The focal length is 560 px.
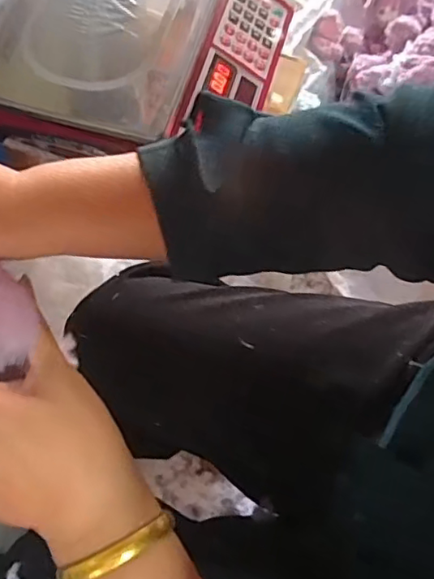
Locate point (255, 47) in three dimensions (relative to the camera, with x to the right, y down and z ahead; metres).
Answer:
(0.042, -0.287, 0.667)

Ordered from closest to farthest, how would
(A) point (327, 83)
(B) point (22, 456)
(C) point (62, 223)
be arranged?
(B) point (22, 456) → (C) point (62, 223) → (A) point (327, 83)

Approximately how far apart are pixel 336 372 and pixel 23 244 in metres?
0.270

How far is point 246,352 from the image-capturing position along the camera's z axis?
451mm

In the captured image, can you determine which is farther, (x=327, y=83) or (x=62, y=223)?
(x=327, y=83)

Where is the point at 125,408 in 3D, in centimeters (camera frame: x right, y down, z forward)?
(-8.2, 10.3, 48.6)

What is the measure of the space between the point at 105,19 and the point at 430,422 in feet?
1.724

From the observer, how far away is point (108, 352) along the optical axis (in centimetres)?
47.0

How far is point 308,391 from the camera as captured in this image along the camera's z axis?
44.1 cm

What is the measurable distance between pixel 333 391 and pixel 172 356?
12.6 cm

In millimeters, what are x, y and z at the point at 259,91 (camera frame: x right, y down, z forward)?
(46, -233, 663)

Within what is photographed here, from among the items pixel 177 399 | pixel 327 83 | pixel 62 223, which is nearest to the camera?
pixel 62 223

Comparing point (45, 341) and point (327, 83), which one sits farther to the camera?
point (327, 83)

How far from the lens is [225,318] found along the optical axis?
18.27 inches

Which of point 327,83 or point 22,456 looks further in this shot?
point 327,83

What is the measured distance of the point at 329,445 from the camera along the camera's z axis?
42.7 cm

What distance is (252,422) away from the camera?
452 millimetres

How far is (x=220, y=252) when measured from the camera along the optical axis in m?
0.324

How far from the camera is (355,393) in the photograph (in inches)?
17.22

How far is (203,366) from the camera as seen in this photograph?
1.503 feet

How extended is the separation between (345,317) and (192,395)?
140mm

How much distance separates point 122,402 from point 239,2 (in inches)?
19.24

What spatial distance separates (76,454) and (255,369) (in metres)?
0.216
